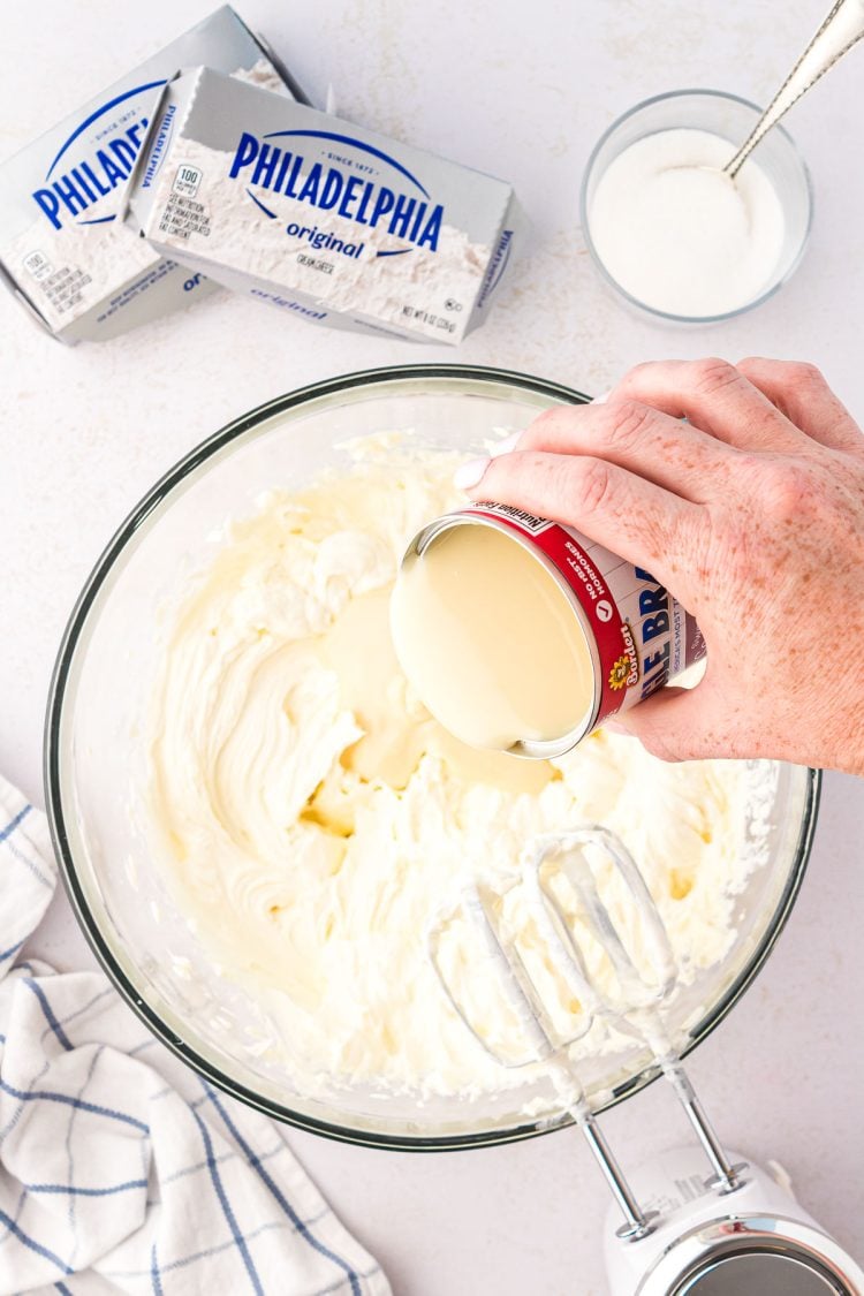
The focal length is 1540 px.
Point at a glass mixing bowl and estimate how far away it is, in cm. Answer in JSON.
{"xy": [116, 766], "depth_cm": 51.7}
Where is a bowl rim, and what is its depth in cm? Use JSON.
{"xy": [69, 862], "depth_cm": 48.6}
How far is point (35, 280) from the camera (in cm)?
50.0
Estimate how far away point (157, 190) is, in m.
0.47
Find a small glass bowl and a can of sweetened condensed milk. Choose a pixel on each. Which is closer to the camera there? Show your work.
Small glass bowl: at (735, 131), depth: about 50.5 cm
Can of sweetened condensed milk: at (531, 630), depth: about 42.7 cm
Depths: 42.7 < 50.5
Closer to the camera: can of sweetened condensed milk
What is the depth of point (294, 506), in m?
0.52
